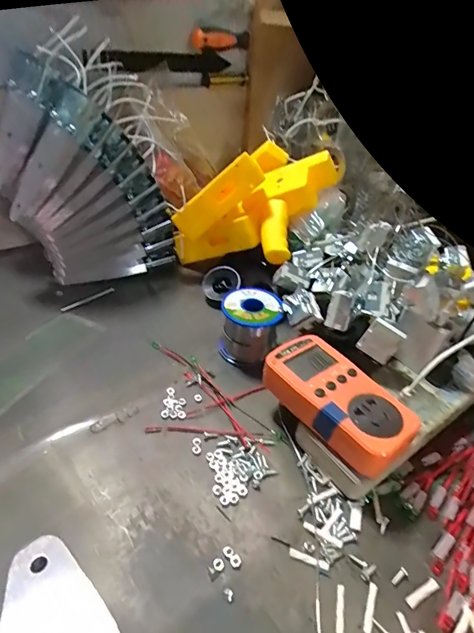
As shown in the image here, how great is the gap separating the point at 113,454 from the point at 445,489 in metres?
0.283

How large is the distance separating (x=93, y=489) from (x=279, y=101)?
59.3 cm

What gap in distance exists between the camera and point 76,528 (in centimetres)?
27.8

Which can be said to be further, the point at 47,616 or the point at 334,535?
the point at 334,535

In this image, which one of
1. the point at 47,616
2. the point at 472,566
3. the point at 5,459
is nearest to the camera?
the point at 47,616

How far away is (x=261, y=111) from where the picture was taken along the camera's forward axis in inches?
26.44

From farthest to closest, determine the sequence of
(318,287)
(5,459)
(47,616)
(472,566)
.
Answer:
(318,287) > (5,459) > (472,566) > (47,616)

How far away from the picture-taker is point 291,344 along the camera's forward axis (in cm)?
36.5

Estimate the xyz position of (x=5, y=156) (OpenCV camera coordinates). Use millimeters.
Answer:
(-289, -200, 486)

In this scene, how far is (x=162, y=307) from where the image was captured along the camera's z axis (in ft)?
1.643

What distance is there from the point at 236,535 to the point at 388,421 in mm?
144

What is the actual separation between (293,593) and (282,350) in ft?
0.596

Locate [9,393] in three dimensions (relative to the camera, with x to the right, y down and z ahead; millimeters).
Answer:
(-217, 74, 372)

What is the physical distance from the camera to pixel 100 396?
1.229ft

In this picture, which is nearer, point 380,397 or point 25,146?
point 380,397

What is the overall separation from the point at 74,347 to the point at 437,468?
0.381 metres

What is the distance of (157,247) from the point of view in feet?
1.757

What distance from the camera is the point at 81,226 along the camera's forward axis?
47.0 cm

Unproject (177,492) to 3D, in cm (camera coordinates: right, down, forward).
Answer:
(-4.7, 14.1, 31.2)

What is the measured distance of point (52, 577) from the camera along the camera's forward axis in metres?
0.250

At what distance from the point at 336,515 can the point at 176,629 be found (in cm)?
13.6

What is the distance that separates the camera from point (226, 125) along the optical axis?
660 mm

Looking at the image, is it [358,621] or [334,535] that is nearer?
[358,621]
